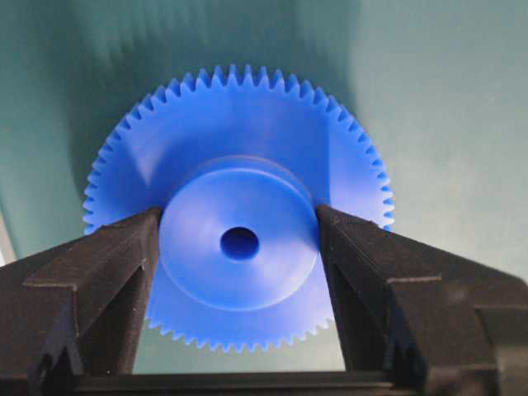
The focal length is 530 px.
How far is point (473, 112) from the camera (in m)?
0.177
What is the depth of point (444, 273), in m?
0.101
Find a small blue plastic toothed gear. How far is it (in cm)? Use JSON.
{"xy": [239, 247], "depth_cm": 16.8}
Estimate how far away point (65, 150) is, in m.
0.180
